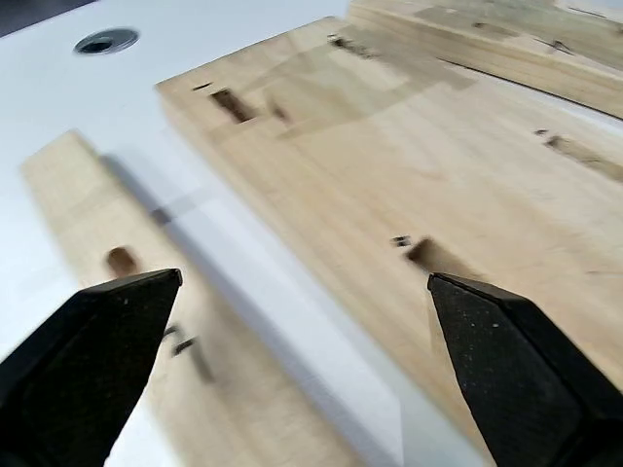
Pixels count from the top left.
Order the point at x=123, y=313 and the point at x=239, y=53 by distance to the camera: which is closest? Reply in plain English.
The closer one is the point at x=123, y=313.
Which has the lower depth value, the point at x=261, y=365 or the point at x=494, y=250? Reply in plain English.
The point at x=261, y=365 is nearer the lens.
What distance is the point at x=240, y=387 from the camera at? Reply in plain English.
3.7 in, roughly.
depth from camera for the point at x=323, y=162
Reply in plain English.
5.6 in or so.
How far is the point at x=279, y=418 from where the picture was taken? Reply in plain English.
I'd say 3.5 in.
